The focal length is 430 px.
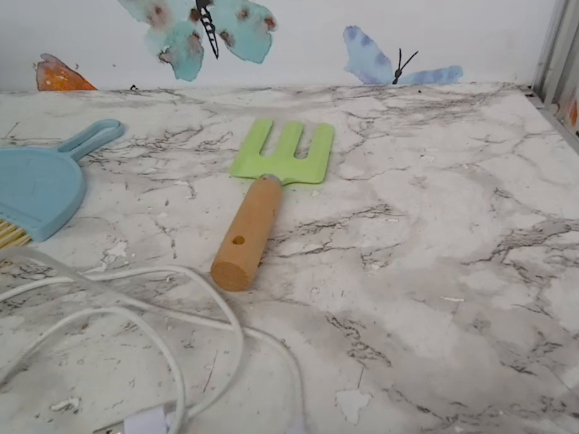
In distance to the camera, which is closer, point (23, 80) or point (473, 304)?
point (473, 304)

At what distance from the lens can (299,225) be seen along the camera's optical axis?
0.28m

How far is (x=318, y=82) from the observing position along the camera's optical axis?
47.2 cm

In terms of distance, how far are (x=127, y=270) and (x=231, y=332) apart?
0.08 meters

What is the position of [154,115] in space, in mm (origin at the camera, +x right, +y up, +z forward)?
(-118, 85, 407)

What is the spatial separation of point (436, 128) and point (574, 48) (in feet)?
0.67

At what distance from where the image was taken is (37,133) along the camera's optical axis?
1.278 feet

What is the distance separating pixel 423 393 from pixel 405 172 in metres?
0.17

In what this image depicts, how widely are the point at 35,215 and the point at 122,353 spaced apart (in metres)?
0.12

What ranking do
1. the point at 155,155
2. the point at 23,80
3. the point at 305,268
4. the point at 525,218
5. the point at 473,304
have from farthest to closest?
the point at 23,80 → the point at 155,155 → the point at 525,218 → the point at 305,268 → the point at 473,304

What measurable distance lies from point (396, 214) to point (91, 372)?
0.638 feet

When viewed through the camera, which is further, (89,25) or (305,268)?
(89,25)

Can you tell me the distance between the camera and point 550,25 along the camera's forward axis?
0.43 m

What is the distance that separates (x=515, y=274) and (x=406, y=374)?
0.326 feet

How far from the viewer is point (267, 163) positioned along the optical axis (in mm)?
331

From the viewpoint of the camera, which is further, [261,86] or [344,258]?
[261,86]

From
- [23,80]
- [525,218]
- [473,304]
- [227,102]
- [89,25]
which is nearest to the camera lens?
[473,304]

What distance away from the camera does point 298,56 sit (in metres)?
0.46

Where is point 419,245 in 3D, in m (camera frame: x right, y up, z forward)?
(0.085, -0.017, 0.265)

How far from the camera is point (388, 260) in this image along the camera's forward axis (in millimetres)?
256

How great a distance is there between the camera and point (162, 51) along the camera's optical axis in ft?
1.52

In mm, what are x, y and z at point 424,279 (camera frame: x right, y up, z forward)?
(81, -35, 243)

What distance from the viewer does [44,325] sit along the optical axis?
0.24 meters
